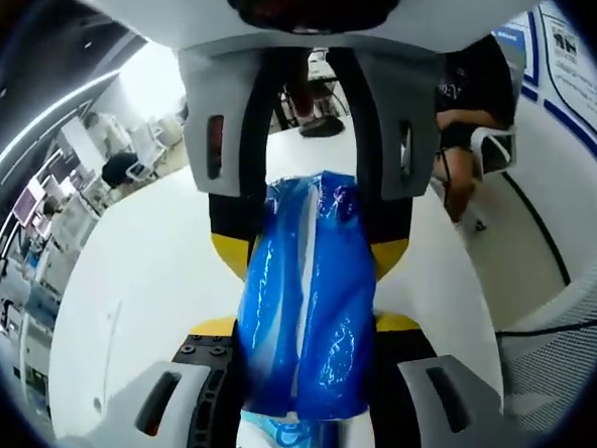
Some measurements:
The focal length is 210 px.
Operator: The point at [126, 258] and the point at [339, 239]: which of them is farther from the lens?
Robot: the point at [126, 258]
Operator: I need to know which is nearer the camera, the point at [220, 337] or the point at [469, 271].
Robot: the point at [220, 337]
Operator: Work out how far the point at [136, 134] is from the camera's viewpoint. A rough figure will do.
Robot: 218 cm
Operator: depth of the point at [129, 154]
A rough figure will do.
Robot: 204 cm
